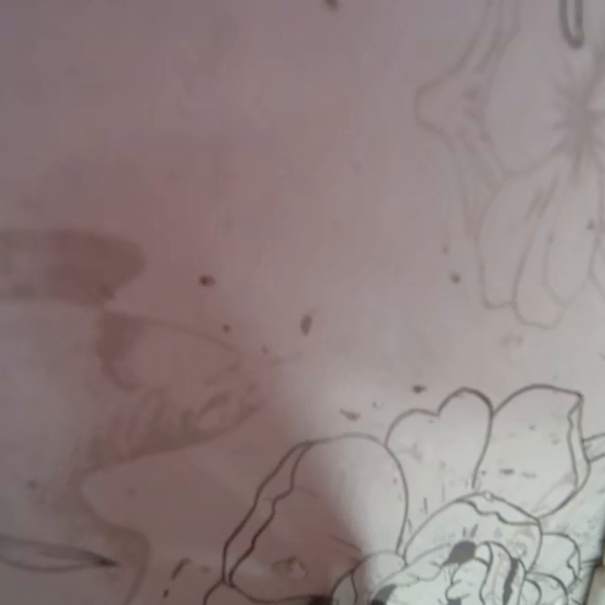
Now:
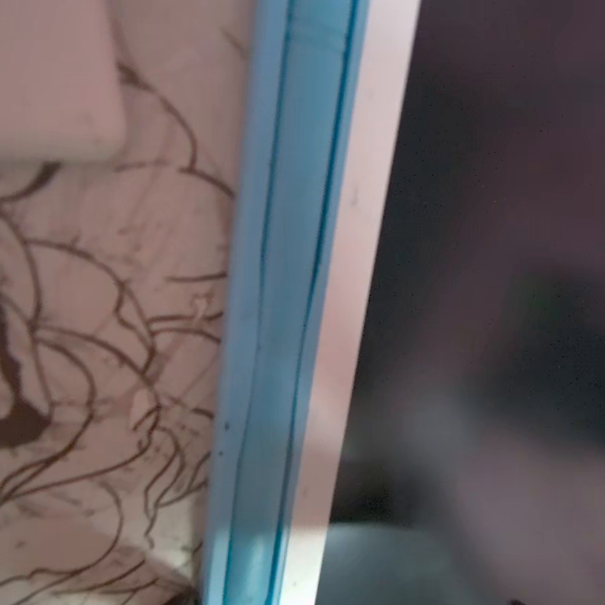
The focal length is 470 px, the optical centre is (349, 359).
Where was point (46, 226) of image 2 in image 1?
[555, 526]
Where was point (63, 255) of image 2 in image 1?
[556, 538]
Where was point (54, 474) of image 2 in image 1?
out of view
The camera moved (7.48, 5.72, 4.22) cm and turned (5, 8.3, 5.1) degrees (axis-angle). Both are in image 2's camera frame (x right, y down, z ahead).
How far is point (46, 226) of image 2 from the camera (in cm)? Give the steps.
Match in image 1: (555, 526)
Lens distortion: small, but non-square pixels can throw off triangulation
Depth: about 6.4 cm
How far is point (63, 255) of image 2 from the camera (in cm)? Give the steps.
Match in image 1: (556, 538)
Lens distortion: small, but non-square pixels can throw off triangulation
Depth: about 6.6 cm
